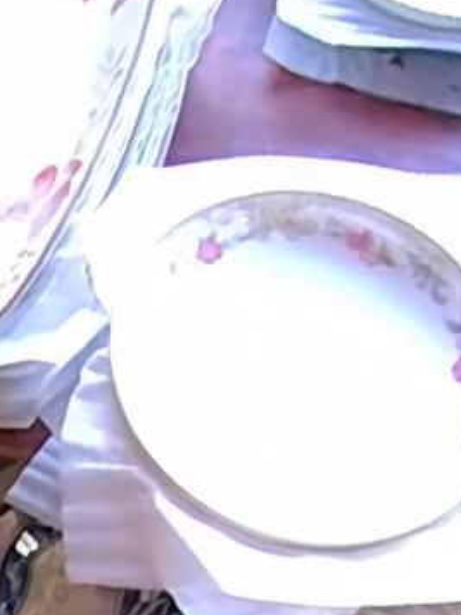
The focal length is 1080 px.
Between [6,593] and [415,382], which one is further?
[6,593]

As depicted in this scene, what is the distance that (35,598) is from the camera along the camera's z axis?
62.7 centimetres

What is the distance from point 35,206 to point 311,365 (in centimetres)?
15.2

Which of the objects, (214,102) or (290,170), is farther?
(214,102)

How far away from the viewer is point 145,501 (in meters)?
0.435

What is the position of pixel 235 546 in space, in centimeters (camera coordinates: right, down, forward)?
(0.2, 9.5, 42.3)

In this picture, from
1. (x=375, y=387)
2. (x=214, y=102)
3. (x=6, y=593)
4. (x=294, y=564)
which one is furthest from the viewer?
(x=214, y=102)

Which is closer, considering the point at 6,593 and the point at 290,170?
the point at 290,170

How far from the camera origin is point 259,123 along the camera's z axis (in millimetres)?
685

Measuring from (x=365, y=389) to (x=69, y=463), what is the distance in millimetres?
142

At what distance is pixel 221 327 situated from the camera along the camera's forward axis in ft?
1.650

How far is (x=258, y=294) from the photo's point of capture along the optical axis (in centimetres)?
51.4

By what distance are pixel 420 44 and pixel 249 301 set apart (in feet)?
0.776

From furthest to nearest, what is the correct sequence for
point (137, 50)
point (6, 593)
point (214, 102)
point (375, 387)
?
point (214, 102) > point (6, 593) > point (137, 50) > point (375, 387)

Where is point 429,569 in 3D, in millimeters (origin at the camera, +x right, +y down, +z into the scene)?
(78, 102, 420)

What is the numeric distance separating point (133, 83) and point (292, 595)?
0.267m

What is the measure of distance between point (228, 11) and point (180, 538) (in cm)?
38.3

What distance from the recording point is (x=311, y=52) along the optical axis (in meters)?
0.685

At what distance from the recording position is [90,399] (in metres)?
0.451

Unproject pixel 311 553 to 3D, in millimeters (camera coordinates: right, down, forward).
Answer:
(33, 98, 427)

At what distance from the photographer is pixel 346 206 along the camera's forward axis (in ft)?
1.721

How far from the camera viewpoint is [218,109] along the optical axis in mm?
681

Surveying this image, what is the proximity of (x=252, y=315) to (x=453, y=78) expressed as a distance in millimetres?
265
